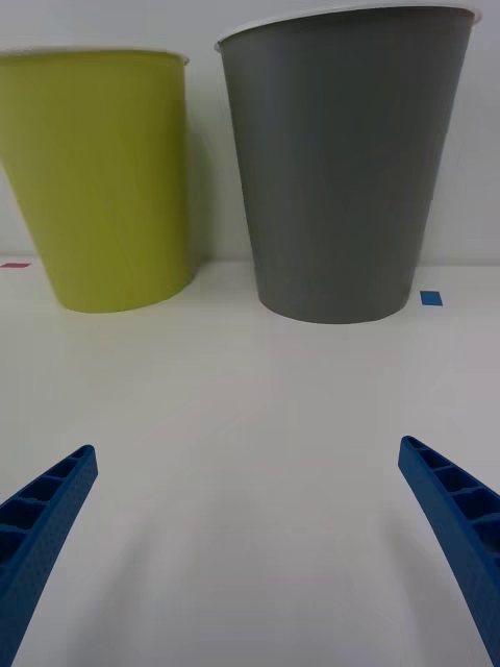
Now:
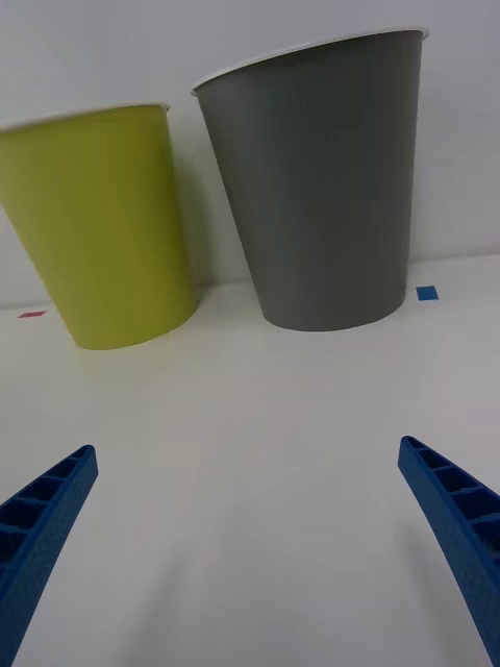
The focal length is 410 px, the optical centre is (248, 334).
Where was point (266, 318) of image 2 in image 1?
[262, 302]
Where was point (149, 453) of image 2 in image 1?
[122, 431]
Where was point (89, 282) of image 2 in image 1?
[80, 240]
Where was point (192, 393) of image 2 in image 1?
[175, 371]
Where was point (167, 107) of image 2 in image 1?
[186, 61]
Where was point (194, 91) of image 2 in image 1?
[218, 45]
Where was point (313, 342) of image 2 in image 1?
[308, 333]
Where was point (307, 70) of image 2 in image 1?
[345, 36]
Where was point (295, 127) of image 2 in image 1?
[322, 100]
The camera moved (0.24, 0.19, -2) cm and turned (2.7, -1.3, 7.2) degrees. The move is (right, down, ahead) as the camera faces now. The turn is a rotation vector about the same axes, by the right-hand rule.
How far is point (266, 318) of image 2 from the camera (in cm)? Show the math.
Match in image 1: (262, 302)
Lens distortion: small
Without the rotation = (262, 302) rotated by (-2.7, 1.3, -7.2) degrees = (268, 319)
Shift in x = 268 − 266 = 2 px, too small to triangulate
Depth ≈ 44.6 cm
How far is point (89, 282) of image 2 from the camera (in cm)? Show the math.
Match in image 1: (80, 240)
Lens distortion: small
Without the rotation = (80, 240) rotated by (-2.7, 1.3, -7.2) degrees = (83, 282)
Shift in x = 83 − 89 = -6 px, too small to triangulate
Depth ≈ 41.8 cm
